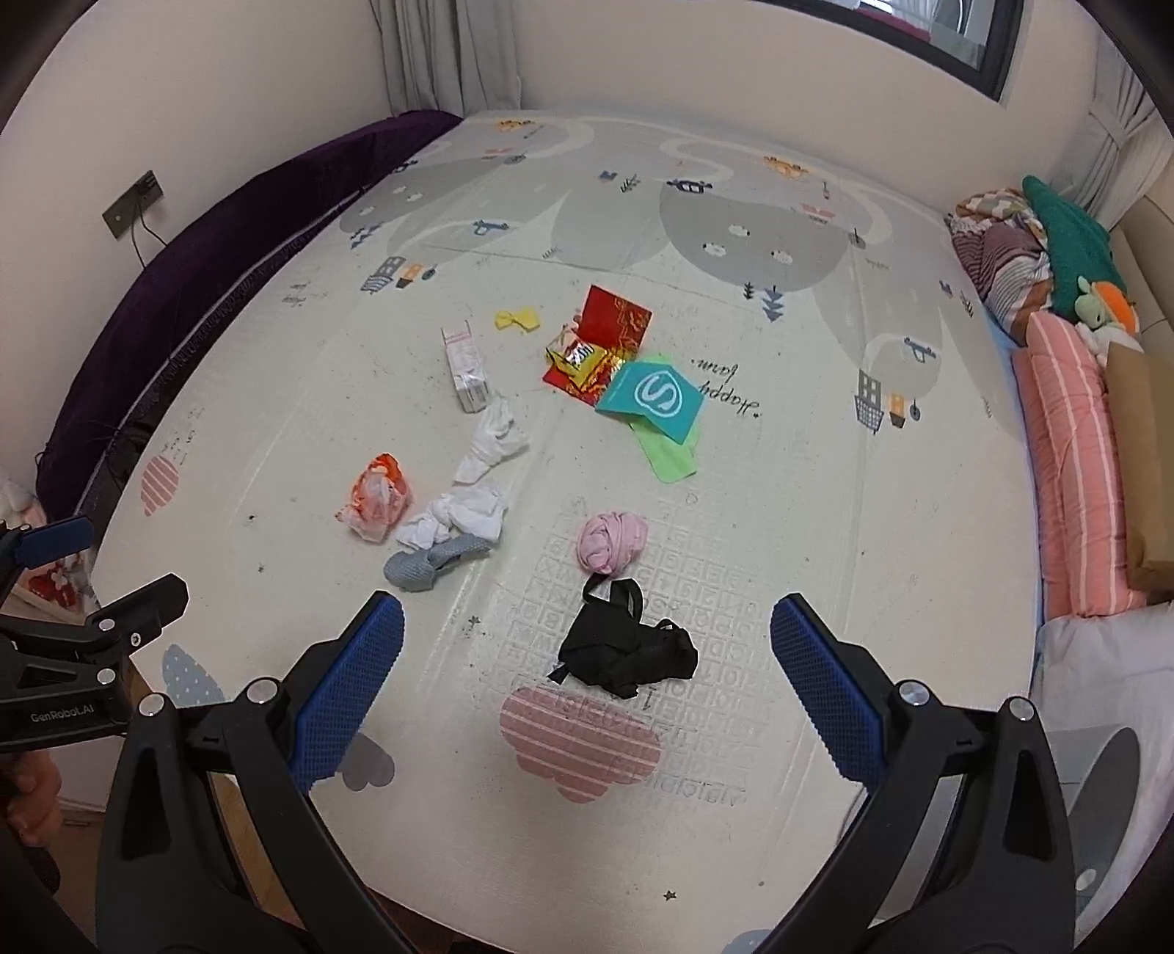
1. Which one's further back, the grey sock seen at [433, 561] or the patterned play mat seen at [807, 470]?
The patterned play mat.
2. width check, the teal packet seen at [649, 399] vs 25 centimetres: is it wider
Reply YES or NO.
NO.
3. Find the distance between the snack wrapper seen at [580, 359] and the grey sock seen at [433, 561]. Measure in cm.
30 centimetres.
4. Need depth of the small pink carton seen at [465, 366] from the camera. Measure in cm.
53 centimetres.
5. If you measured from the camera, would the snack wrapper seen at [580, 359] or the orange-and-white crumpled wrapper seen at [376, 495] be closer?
The orange-and-white crumpled wrapper.
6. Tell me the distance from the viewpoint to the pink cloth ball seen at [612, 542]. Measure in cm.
43 centimetres.
